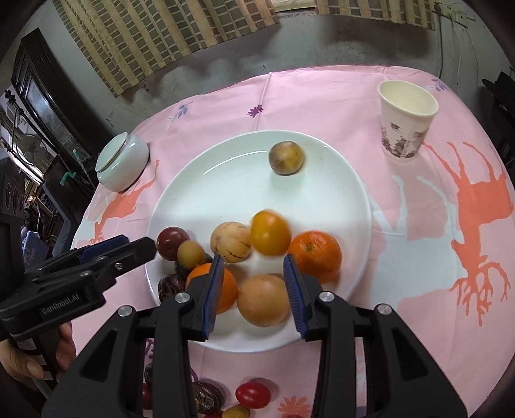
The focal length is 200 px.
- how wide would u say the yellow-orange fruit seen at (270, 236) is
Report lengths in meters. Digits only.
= 0.038
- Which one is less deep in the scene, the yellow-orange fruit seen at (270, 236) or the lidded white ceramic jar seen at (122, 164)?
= yellow-orange fruit
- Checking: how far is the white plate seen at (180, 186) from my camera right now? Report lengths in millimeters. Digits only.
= 265
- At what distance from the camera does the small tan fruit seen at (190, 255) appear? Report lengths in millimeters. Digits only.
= 176
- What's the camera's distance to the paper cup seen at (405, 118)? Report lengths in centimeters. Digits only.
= 13.5
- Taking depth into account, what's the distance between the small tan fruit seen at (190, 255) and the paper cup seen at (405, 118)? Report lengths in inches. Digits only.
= 9.8
